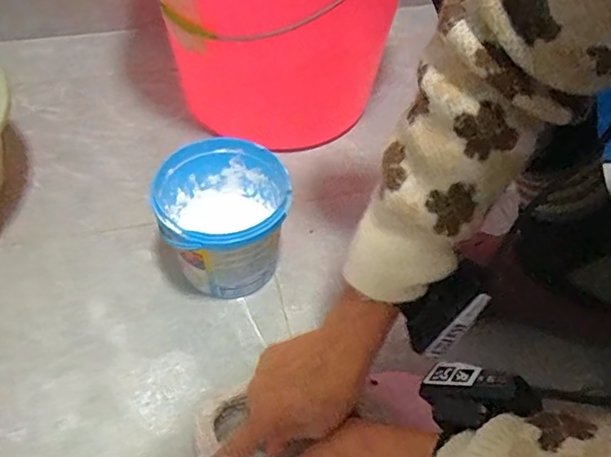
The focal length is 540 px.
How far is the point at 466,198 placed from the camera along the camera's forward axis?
326mm

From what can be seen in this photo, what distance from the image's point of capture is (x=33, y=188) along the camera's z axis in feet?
2.182

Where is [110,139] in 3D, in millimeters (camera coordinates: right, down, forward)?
(-262, -119, 722)

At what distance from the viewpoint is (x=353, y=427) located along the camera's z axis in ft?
1.243

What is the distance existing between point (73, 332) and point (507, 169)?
443mm

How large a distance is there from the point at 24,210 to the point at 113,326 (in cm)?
20.4

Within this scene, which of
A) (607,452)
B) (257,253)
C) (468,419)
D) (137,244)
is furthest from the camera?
(137,244)

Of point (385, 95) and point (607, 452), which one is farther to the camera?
point (385, 95)

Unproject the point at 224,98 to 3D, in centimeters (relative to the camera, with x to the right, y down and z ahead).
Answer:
(-10.3, -16.4, 67.7)

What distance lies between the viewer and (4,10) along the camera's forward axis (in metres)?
0.809

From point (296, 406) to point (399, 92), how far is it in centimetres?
56.4

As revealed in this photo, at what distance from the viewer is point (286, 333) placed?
557 mm

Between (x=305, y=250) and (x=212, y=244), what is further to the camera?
(x=305, y=250)

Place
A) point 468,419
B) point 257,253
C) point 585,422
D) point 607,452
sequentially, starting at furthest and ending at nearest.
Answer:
1. point 257,253
2. point 468,419
3. point 585,422
4. point 607,452

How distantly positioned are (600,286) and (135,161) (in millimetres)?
557

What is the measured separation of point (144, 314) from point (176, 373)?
7.5cm

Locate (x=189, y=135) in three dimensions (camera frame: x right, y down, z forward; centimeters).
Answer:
(-15.9, -12.8, 73.9)

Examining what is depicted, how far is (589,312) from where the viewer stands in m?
0.528

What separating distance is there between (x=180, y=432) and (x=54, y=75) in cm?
57.4

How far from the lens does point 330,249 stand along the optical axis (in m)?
0.619

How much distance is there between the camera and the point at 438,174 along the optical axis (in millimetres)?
320

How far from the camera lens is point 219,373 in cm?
52.6
